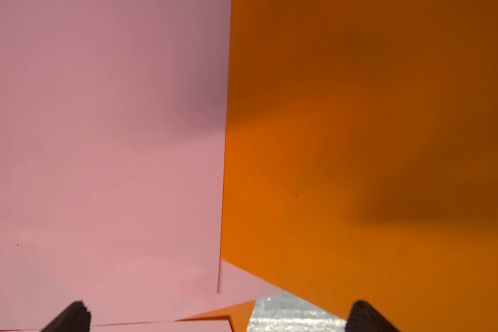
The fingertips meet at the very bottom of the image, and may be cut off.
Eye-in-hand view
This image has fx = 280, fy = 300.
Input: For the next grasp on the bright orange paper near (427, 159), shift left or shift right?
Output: The answer is right.
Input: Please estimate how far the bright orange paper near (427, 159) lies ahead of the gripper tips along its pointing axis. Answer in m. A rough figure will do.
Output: About 0.04 m, forward only.
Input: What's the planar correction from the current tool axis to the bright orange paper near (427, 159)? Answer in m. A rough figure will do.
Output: Move the gripper 0.08 m to the right and 0.04 m up.
